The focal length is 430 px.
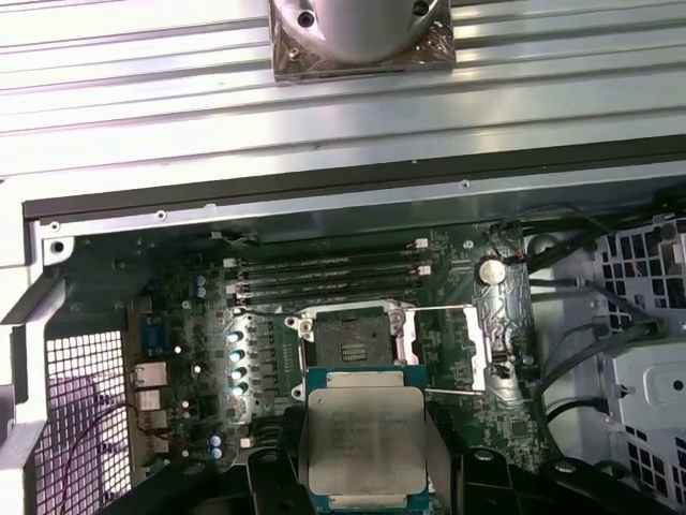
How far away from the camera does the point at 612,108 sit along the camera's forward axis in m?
0.360

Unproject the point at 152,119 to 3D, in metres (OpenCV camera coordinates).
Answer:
(-0.164, -0.125, 0.370)

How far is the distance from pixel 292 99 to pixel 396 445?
31.0 centimetres

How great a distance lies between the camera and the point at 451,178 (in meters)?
0.191

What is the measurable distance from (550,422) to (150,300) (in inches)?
12.83

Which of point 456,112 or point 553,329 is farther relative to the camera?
point 456,112

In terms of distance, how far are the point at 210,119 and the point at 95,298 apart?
19.4 centimetres

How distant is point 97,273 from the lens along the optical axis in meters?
0.237

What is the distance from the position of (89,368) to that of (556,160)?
28.6 cm

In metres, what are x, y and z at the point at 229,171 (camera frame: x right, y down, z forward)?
(-0.095, -0.079, 0.367)

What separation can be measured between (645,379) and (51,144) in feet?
1.569

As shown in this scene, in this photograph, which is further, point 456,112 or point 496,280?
point 456,112

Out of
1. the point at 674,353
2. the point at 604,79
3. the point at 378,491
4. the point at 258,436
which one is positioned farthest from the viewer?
the point at 604,79

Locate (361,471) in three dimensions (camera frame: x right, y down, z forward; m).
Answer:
(0.008, 0.075, 0.153)

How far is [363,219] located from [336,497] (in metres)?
0.178

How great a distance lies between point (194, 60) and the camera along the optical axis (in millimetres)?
373

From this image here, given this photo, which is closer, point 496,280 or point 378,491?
point 378,491

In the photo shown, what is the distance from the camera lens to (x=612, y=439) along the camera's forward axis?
338mm

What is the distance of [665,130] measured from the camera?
354 mm

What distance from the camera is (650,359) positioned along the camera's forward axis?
0.248 meters

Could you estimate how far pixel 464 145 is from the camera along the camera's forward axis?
14.26 inches

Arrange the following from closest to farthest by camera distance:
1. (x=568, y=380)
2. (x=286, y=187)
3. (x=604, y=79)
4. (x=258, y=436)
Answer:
(x=286, y=187), (x=258, y=436), (x=568, y=380), (x=604, y=79)

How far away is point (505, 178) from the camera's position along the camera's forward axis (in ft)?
0.625
